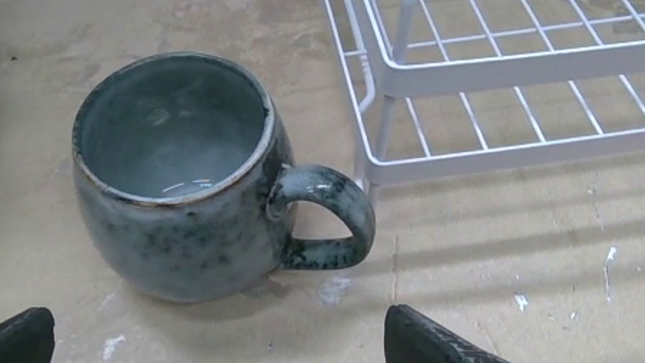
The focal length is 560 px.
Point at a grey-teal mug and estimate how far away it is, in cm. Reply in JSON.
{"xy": [172, 241], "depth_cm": 20.7}
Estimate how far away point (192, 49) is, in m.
0.368
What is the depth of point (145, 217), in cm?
19.9
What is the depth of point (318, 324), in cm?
26.0
